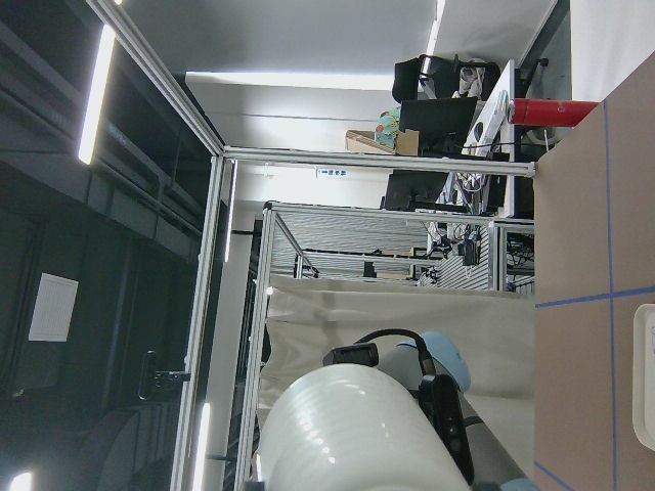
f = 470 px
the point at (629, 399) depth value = 0.799 m
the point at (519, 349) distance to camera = 1.786 m
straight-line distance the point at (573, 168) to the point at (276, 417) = 1.103 m
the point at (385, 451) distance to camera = 0.132 m
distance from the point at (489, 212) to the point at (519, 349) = 0.610 m
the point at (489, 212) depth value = 2.074 m
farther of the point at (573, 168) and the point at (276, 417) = the point at (573, 168)
